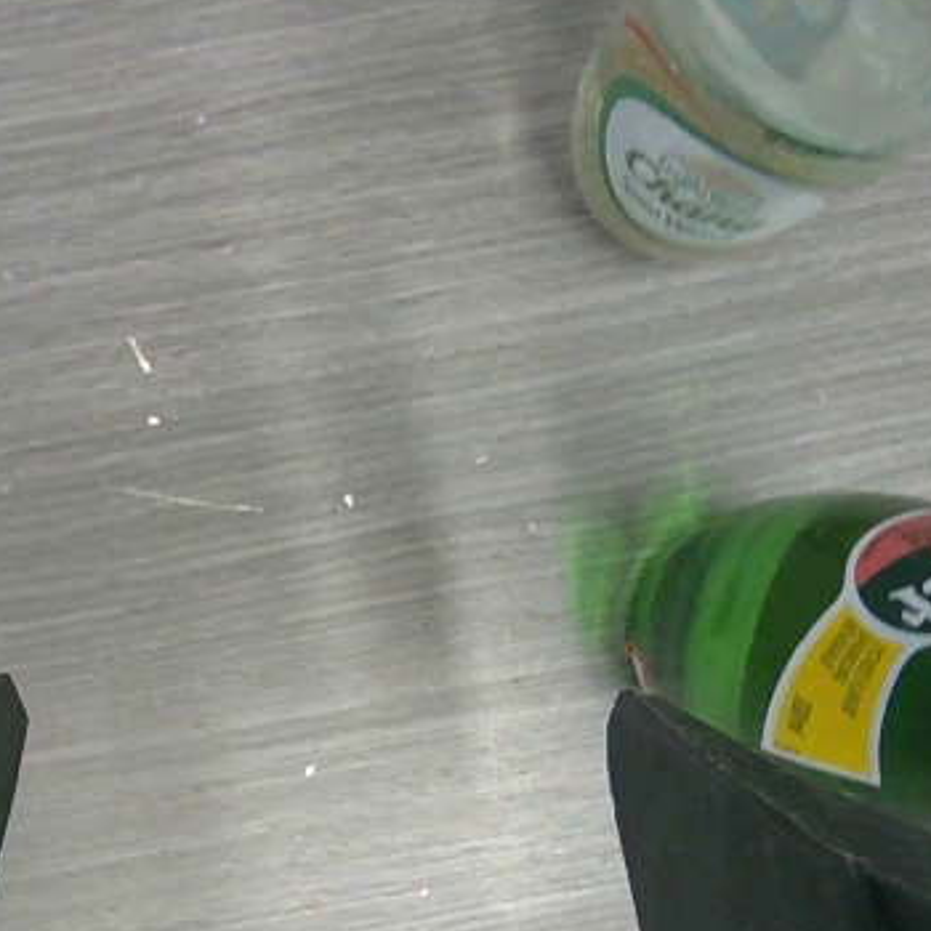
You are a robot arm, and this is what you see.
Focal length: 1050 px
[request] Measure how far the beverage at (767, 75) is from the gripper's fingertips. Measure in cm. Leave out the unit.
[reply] 12.6
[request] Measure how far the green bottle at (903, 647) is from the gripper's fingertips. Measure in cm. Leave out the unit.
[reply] 8.9
